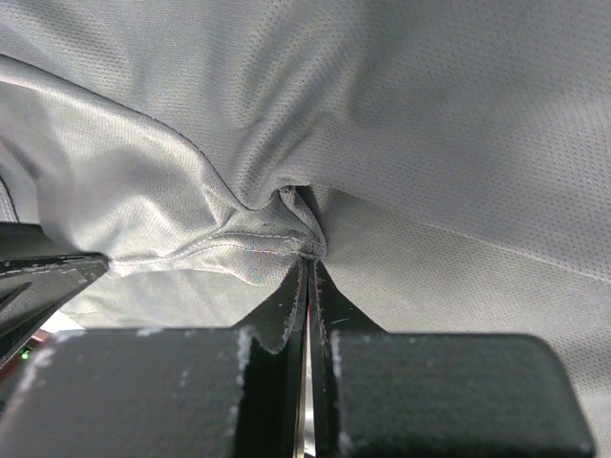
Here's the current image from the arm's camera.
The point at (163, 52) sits 13.7 cm from the camera.
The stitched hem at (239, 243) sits 16.4 cm from the camera.
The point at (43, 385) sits 3.2 cm from the camera.
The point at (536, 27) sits 8.7 cm from the camera.
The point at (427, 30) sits 9.9 cm from the camera.
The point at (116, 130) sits 16.5 cm from the camera.
